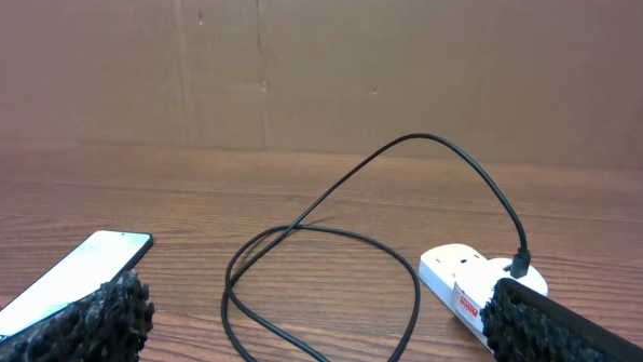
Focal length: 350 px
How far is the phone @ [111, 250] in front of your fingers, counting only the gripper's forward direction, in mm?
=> 233
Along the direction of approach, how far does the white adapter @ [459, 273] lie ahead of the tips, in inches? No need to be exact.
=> 6
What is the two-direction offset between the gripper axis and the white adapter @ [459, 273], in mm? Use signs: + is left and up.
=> (-114, -134)
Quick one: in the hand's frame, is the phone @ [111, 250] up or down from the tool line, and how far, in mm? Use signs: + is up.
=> -169
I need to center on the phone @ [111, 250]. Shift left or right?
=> left
